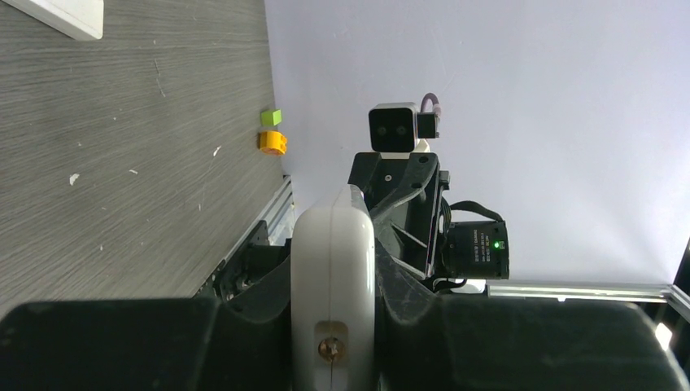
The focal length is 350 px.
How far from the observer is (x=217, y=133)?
497 mm

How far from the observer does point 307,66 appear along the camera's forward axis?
73.0 cm

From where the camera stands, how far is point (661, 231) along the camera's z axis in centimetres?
81.3

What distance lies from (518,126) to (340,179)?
406 mm

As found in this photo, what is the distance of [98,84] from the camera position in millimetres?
290

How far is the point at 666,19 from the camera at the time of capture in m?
0.65

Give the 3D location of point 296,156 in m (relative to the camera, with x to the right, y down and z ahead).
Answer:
(-0.112, -0.092, 0.814)

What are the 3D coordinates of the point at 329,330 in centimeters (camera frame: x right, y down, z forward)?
(-0.3, 2.7, 7.0)

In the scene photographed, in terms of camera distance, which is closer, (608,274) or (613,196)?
(613,196)

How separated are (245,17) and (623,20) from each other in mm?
695

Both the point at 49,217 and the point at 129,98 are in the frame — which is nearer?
the point at 49,217

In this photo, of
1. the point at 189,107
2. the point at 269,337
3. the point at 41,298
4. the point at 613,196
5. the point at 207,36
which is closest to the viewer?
the point at 269,337

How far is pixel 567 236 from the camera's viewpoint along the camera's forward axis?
0.84 meters

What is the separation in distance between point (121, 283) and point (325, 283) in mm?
325

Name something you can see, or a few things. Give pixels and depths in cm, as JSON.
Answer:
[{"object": "remote", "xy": [334, 236], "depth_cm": 6.9}]

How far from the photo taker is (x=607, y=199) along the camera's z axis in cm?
79.3

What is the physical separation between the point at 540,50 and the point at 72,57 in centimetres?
74.8

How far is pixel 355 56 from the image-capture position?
28.20 inches
